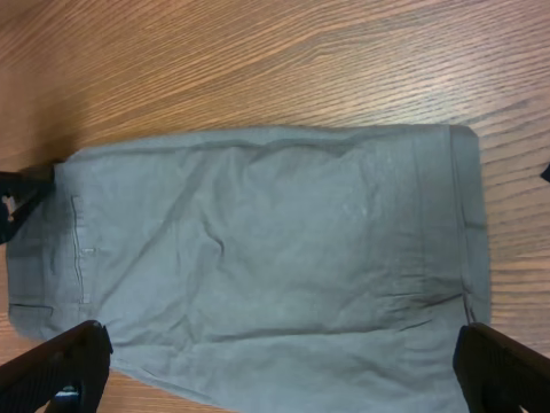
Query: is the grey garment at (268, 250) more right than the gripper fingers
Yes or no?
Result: no
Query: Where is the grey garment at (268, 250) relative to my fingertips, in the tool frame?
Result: left: 1.4cm, down: 11.6cm and forward: 23.4cm
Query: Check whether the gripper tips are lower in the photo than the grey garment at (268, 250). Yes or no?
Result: yes
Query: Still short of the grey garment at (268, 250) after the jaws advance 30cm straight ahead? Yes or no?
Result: no
